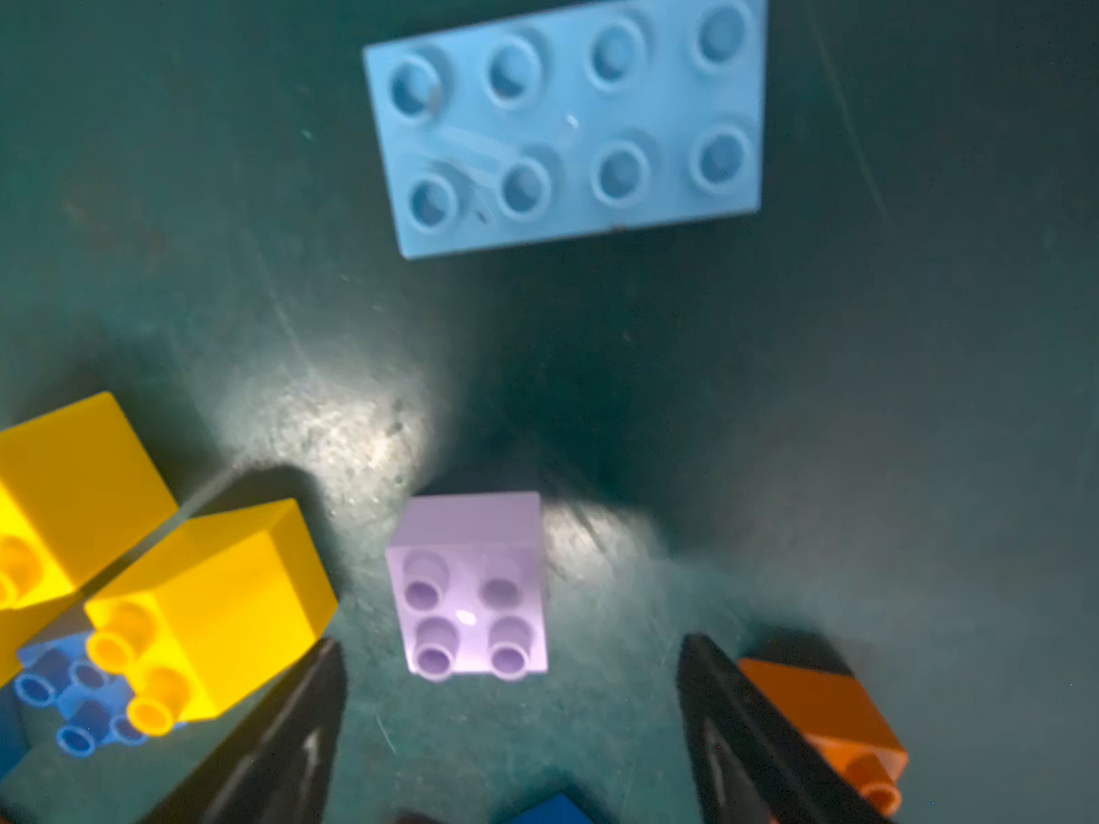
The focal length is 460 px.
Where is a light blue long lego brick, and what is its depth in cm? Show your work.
Position in the image: (570, 121)
Opposite edges: (380, 148), (763, 95)
Size in the image = √((763 - 380)² + (148 - 95)²) = 387 px
Physical size ≈ 6.3 cm
Depth = focal length × physical size / size in the image = 460 × 6.3 / 387 = 7.5 cm
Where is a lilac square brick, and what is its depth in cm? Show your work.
Position in the image: (465, 544)
Opposite edges: (393, 590), (541, 585)
Size in the image = √((541 - 393)² + (590 - 585)²) = 148 px
Physical size ≈ 2.9 cm
Depth = focal length × physical size / size in the image = 460 × 2.9 / 148 = 9.0 cm
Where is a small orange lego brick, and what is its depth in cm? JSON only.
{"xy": [827, 705], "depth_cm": 10.7}
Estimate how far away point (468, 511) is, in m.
0.10
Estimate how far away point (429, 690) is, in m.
0.13
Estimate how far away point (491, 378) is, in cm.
10.2
